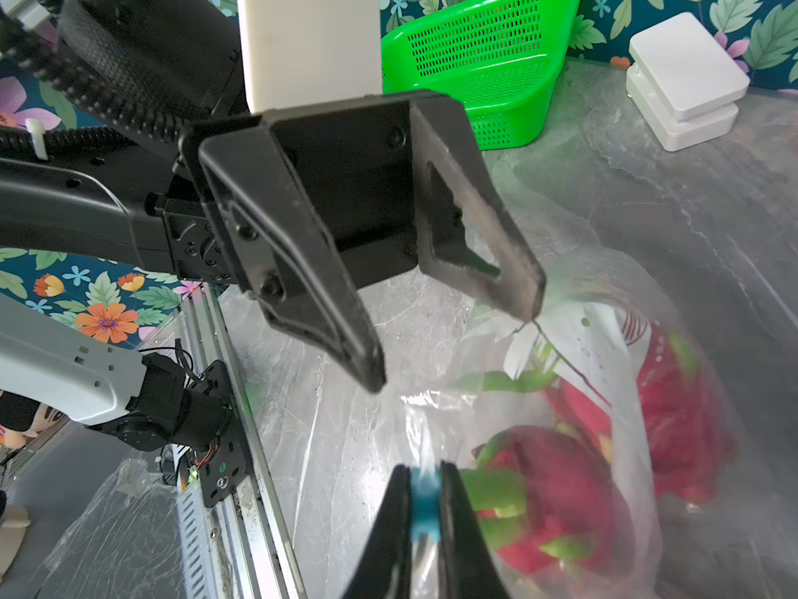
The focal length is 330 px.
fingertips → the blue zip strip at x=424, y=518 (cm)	2
